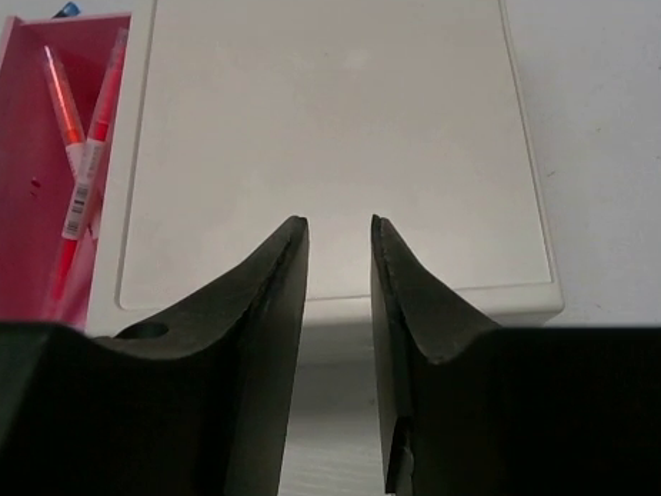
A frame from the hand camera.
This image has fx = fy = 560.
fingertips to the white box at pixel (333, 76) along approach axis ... 97 millimetres
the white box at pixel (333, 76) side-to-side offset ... 6 millimetres left
